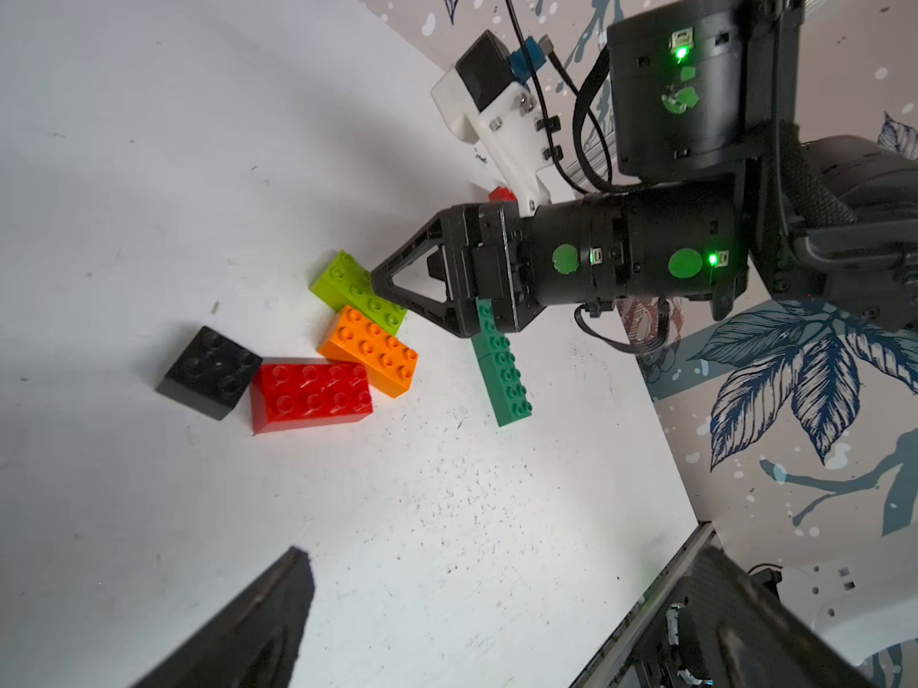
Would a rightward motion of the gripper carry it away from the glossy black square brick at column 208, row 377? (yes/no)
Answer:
Yes.
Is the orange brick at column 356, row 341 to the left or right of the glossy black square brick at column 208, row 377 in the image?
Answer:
right
